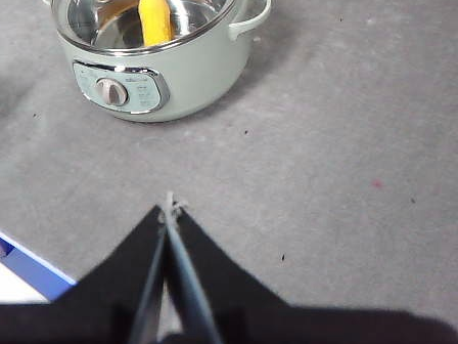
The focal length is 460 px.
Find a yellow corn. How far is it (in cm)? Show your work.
Location: (155, 17)
Opposite edges: (140, 21), (170, 16)
Apparent span = sqrt((170 - 140)**2 + (21 - 16)**2) = 30 px
Physical span ~ 3.9 cm
Depth = focal length * physical span / apparent span = 460 * 3.9 / 30 = 59.8 cm
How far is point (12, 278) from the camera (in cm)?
54.0
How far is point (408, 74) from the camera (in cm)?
57.3
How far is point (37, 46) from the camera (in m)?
0.74
